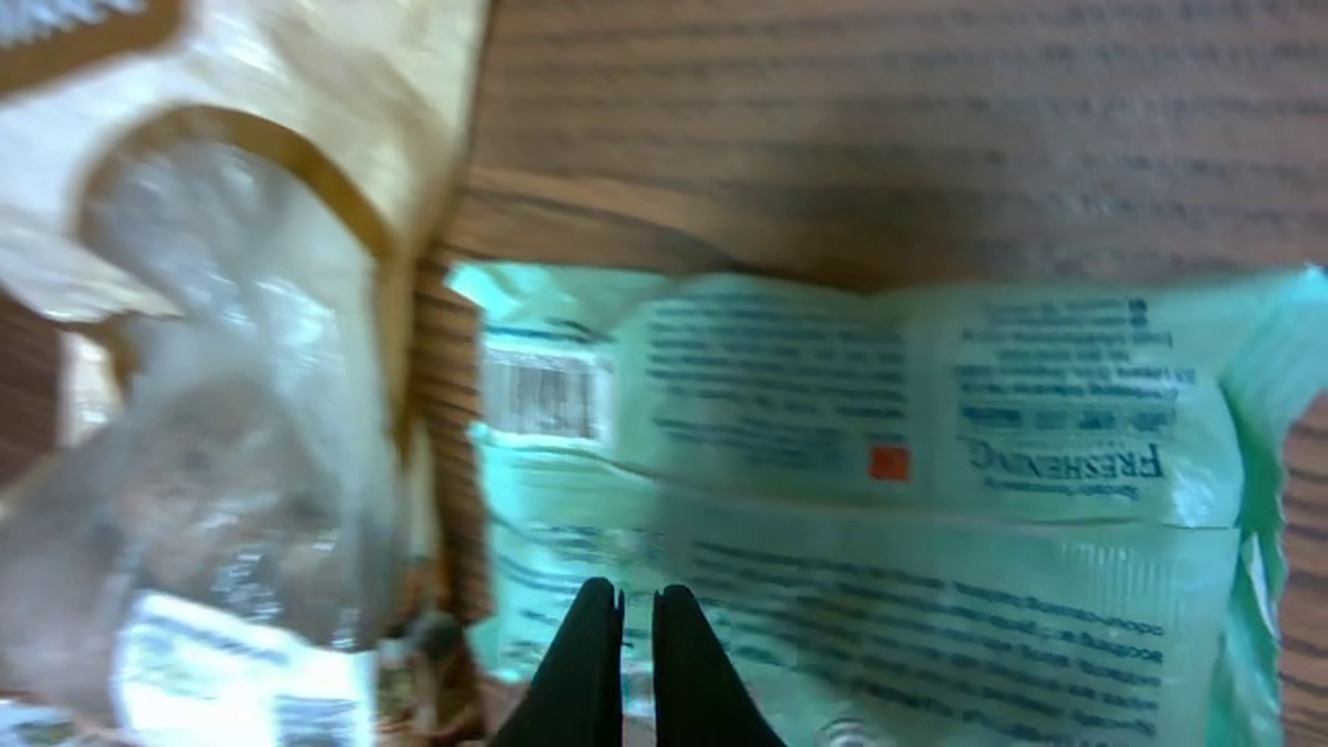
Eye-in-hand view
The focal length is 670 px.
Would the barcode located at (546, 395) have to shift left in the image to move horizontally toward the mint-green pack? Return JSON.
=> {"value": "no"}
Would a person facing the camera see the mint-green pack to the left of the barcode? Return JSON.
=> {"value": "yes"}
Between saying the snack bag located at (233, 131) is on the photo's right and saying it is on the photo's left, which is accurate, the first or the second? Return JSON.
=> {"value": "the second"}
Were the snack bag located at (233, 131) exchanged with an item placed at the very middle of the picture, in which direction, right or left, would the snack bag located at (233, 131) be carried? Return JSON.
=> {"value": "right"}
